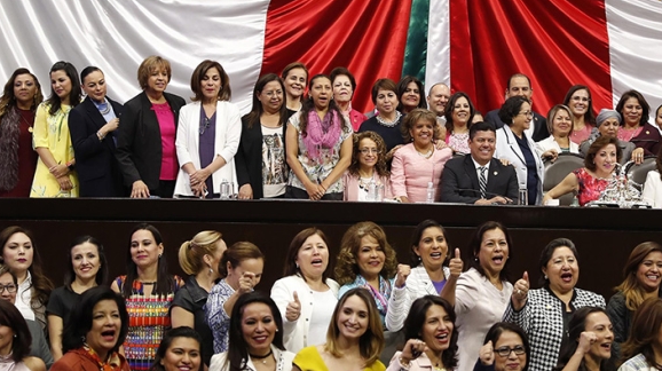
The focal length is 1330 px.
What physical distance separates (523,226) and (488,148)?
1.57ft

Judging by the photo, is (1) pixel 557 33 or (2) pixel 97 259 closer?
(2) pixel 97 259

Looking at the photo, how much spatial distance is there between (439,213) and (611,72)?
3.76 metres

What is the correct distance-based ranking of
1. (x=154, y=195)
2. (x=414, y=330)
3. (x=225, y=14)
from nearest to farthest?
(x=414, y=330), (x=154, y=195), (x=225, y=14)

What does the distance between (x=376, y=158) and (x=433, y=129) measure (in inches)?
14.7

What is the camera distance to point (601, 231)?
6.70 metres

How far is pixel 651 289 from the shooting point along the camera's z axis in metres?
5.60

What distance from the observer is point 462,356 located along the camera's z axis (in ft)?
18.0

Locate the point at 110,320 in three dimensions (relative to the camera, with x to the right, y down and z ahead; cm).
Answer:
(-81, 50, 500)

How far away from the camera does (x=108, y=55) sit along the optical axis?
970cm

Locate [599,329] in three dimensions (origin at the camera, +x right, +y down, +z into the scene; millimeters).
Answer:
(1014, 544, 4966)

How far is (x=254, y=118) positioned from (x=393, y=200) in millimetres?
945

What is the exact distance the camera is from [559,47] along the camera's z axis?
1000cm

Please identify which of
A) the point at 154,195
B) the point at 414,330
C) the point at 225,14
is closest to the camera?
the point at 414,330

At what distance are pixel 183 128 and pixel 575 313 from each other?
9.70 ft

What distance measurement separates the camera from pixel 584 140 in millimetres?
8014

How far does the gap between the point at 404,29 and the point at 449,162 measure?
315cm

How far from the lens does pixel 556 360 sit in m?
5.27

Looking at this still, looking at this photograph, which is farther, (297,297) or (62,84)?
(62,84)

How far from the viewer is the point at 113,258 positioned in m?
6.85

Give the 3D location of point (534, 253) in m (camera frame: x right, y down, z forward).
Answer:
(1.04, 0.35, 6.73)

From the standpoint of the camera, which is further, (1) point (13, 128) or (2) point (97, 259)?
(1) point (13, 128)

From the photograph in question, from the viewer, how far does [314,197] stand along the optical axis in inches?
281
